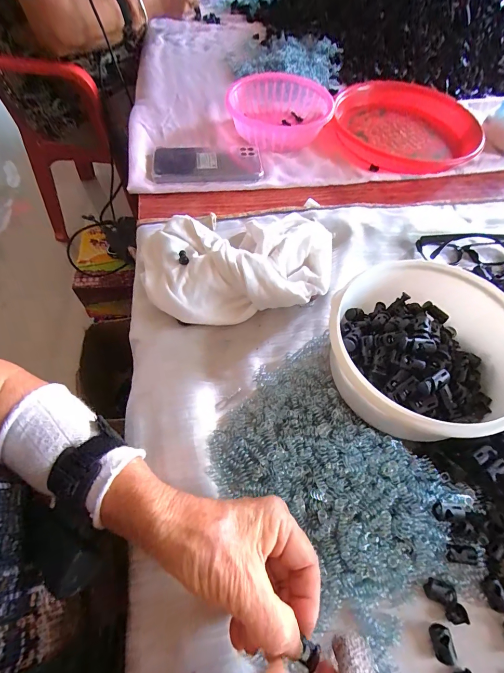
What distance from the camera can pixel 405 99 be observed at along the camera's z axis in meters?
0.659

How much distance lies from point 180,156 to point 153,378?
0.415 metres

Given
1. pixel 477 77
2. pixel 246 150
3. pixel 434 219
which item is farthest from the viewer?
pixel 477 77

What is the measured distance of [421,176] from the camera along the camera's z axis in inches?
20.71

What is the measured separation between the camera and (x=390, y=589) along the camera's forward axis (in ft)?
0.789

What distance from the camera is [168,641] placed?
223mm

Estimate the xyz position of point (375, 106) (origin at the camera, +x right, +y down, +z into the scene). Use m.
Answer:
(0.251, -0.467, 0.652)

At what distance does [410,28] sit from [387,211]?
489 millimetres

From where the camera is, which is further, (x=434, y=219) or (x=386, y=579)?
(x=434, y=219)

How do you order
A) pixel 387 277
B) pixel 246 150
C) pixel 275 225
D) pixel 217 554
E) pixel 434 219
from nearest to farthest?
pixel 217 554
pixel 387 277
pixel 275 225
pixel 434 219
pixel 246 150

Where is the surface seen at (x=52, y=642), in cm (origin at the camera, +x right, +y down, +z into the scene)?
(-14.6, 22.4, 23.5)

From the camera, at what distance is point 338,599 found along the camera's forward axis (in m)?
0.234

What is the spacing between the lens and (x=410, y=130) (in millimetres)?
569

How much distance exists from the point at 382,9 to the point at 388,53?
81 mm

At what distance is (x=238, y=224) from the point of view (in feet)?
1.521

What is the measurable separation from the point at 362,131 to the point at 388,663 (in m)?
0.713

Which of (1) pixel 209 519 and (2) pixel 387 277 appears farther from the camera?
(2) pixel 387 277

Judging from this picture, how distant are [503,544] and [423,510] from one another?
0.075 metres

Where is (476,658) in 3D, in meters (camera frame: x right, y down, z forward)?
(0.160, 0.230, 0.229)

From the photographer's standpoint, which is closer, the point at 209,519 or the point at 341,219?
the point at 209,519

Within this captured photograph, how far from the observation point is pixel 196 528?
194 mm

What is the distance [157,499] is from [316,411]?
0.508 ft

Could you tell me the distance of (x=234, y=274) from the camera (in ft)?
1.094
